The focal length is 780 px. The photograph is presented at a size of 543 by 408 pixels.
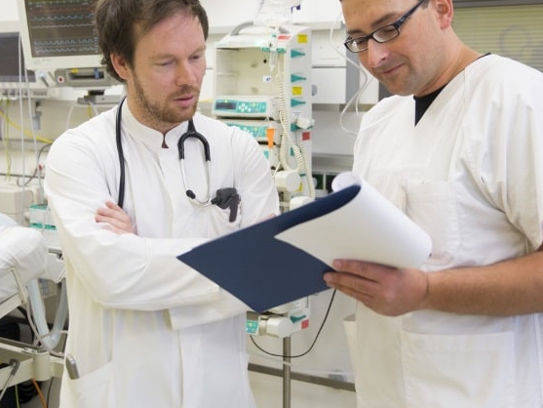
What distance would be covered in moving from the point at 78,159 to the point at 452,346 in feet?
2.63

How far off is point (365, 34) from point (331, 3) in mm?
1483

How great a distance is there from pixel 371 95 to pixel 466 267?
1.56 metres

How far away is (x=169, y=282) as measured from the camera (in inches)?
58.9

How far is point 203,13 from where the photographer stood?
1641mm

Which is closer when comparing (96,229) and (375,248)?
(375,248)

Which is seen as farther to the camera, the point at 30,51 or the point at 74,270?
the point at 30,51

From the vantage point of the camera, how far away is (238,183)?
172 cm

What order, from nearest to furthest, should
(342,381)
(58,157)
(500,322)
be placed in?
1. (500,322)
2. (58,157)
3. (342,381)

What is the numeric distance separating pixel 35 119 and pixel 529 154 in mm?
2741

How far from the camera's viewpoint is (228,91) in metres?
2.61

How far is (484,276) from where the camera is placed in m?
1.26

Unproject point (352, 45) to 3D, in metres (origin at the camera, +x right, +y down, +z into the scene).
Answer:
(0.15, -0.29, 1.46)

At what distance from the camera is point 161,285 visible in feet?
4.90

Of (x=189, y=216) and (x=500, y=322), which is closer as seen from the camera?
(x=500, y=322)

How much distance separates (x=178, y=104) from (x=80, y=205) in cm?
28

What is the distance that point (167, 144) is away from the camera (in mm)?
1649

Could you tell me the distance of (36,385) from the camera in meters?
3.39

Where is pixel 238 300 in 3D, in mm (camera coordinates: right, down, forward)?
(-65, 187, 1533)

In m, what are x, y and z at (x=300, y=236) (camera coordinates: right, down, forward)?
(0.04, 0.05, 1.09)

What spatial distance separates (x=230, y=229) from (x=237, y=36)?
1036 mm

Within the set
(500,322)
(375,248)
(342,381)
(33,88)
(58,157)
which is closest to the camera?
(375,248)

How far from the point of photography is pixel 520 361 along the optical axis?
4.37 ft
